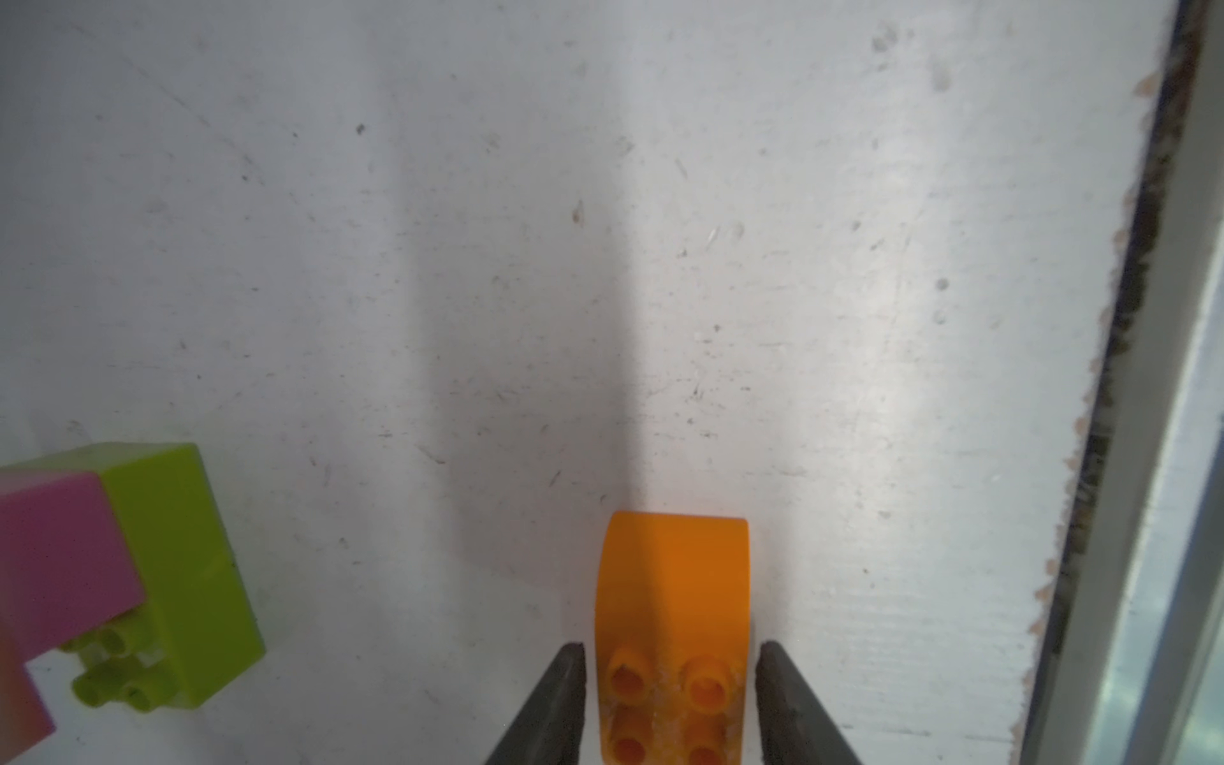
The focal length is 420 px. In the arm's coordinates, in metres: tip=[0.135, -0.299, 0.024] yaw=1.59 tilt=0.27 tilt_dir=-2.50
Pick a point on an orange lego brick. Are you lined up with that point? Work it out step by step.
Orange lego brick: pixel (672, 595)
Spot straight below the gripper: (650, 654)
Offset right in the image ≈ 0.005 m
Offset up in the image ≈ 0.021 m
Image right, in the arm's axes = (cos(yaw), sin(yaw)) = (cos(1.59), sin(1.59)) = (-0.019, 1.000)
Image up, in the arm's axes = (-sin(yaw), cos(yaw)) = (-1.000, -0.019)
Move = offset right × image right + offset up × image up = 0.005 × (-0.019, 1.000) + 0.021 × (-1.000, -0.019) = (-0.021, 0.005) m
New position = tip + move = (0.135, -0.299) + (-0.021, 0.005) = (0.114, -0.294) m
Length of the move = √((-0.021)² + 0.005²) = 0.022 m
Lined up (within 0.02 m)? 0.022 ≥ 0.02, so no
